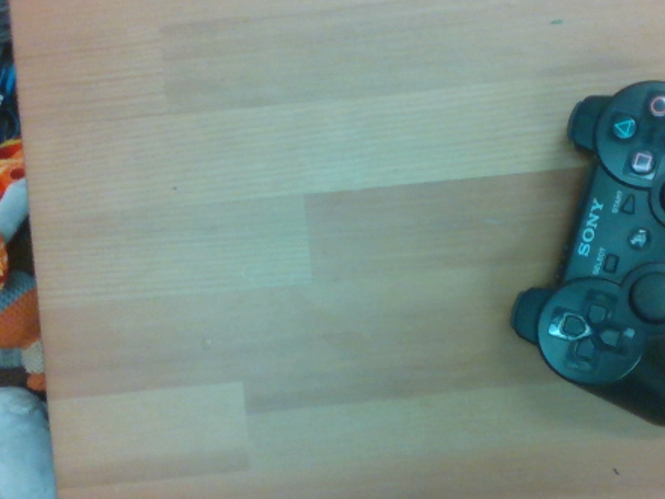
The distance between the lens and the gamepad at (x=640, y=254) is 36.9 cm.
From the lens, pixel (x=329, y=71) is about 42.5 cm away.
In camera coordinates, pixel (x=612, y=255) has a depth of 37.2 cm.
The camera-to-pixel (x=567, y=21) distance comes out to 41.6 cm.
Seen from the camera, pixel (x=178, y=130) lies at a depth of 43.0 cm.
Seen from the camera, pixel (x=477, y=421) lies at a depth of 41.6 cm.
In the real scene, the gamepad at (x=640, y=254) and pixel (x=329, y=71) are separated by 16.3 cm, point to point.
